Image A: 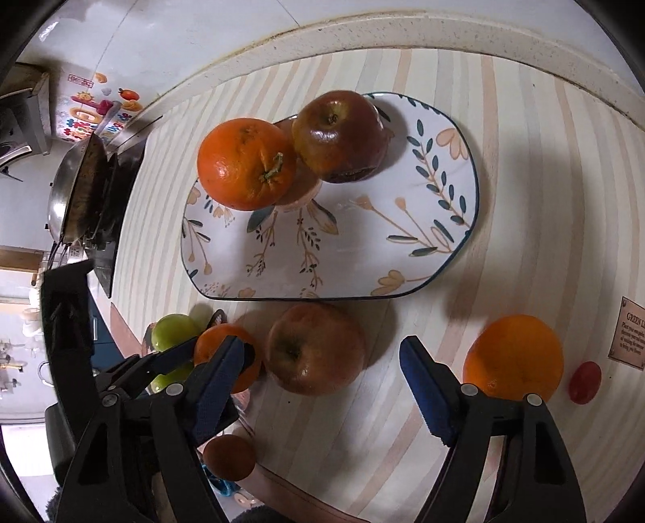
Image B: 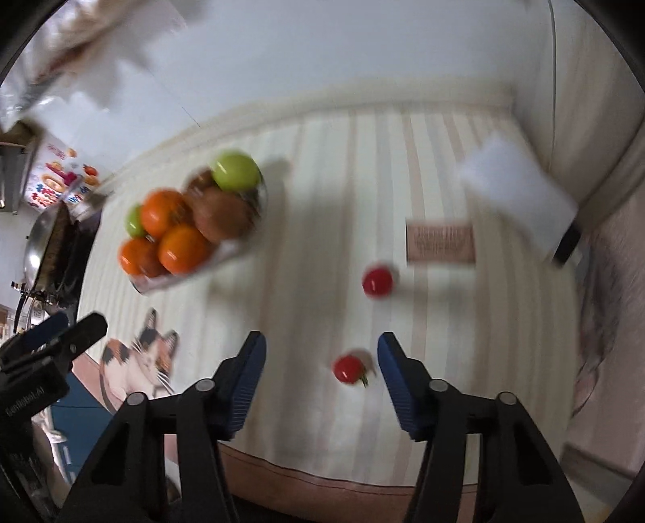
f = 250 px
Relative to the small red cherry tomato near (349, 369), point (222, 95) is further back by 10.9 cm.
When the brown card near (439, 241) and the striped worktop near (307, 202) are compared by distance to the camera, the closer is the brown card.
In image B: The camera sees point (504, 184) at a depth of 21.5 cm.
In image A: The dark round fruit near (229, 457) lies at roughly 18.4 cm from the camera.
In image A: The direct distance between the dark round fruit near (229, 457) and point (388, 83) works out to 39.4 cm.
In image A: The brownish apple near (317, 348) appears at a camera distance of 13.0 cm.
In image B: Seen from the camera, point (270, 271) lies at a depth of 28.0 cm.
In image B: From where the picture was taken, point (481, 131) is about 25.5 cm away.
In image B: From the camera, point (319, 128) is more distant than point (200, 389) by 26.3 cm.
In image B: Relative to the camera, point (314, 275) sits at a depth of 26.3 cm.
